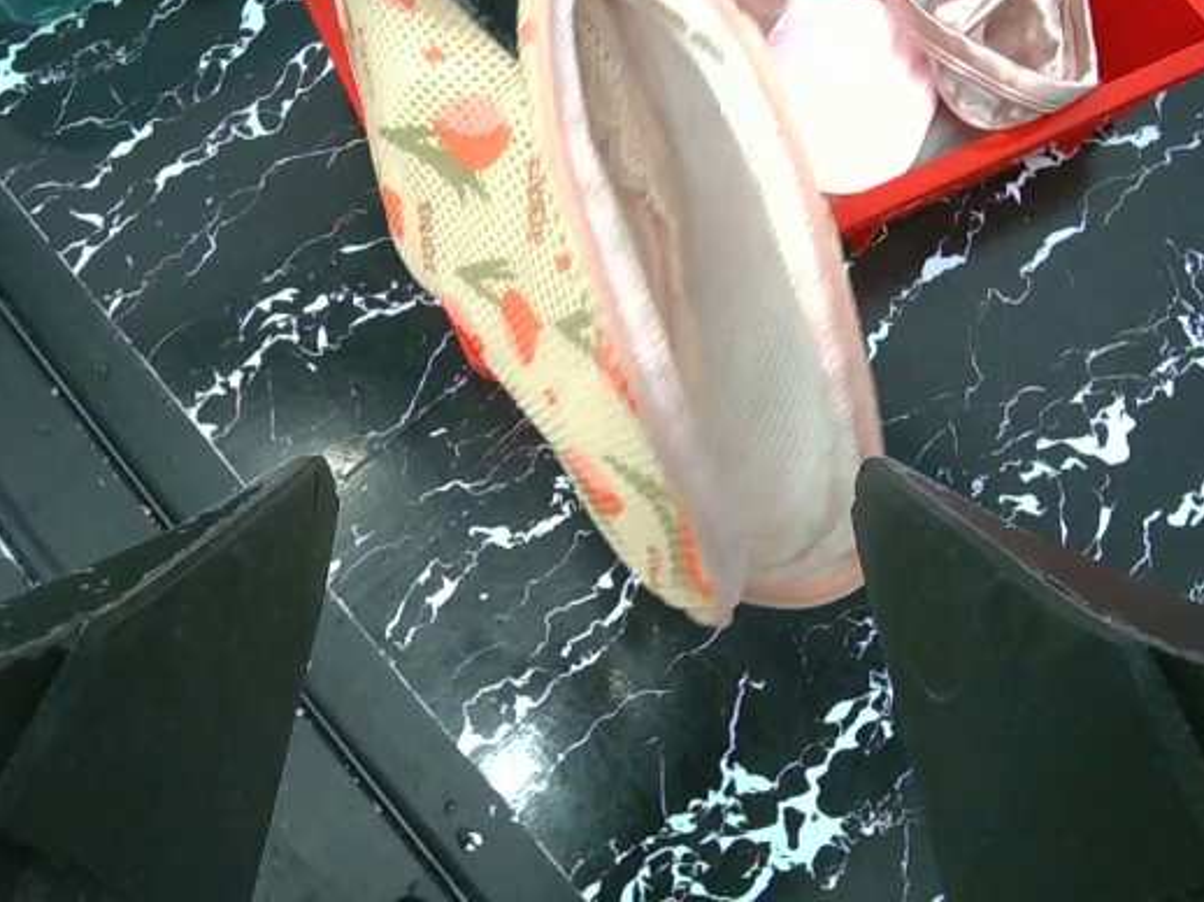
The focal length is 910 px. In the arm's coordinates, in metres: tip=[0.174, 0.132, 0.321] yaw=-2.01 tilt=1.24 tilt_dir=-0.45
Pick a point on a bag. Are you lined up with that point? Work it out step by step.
Bag: pixel (603, 203)
Where the gripper would land if it went straight down: (585, 631)
Error right in the picture: about 0.003 m
Error up in the picture: about 0.051 m
Picture right, in the arm's axes = (cos(yaw), sin(yaw)) = (cos(-2.01), sin(-2.01)) = (-0.425, -0.905)
Picture up, in the arm's axes = (-sin(yaw), cos(yaw)) = (0.905, -0.425)
Move = error right * picture right + error up * picture up = 0.003 * (-0.425, -0.905) + 0.051 * (0.905, -0.425) = (0.045, -0.024) m
Goal = tip + move = (0.174, 0.132) + (0.045, -0.024) = (0.219, 0.108) m
Distance to move = sqrt(0.045^2 + (-0.024)^2) = 0.051 m
Lined up (within 0.02 m)? 0.051 >= 0.02, so no
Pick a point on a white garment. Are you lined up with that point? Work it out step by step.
White garment: pixel (861, 89)
Where the gripper would land if it went straight down: (585, 631)
Error right in the picture: about 0.140 m
Error up in the picture: about 0.255 m
Picture right, in the arm's axes = (cos(yaw), sin(yaw)) = (cos(-2.01), sin(-2.01)) = (-0.425, -0.905)
Picture up, in the arm's axes = (-sin(yaw), cos(yaw)) = (0.905, -0.425)
Move = error right * picture right + error up * picture up = 0.140 * (-0.425, -0.905) + 0.255 * (0.905, -0.425) = (0.171, -0.235) m
Goal = tip + move = (0.174, 0.132) + (0.171, -0.235) = (0.345, -0.103) m
Distance to move = sqrt(0.171^2 + (-0.235)^2) = 0.291 m
Lined up (within 0.02 m)? 0.291 >= 0.02, so no
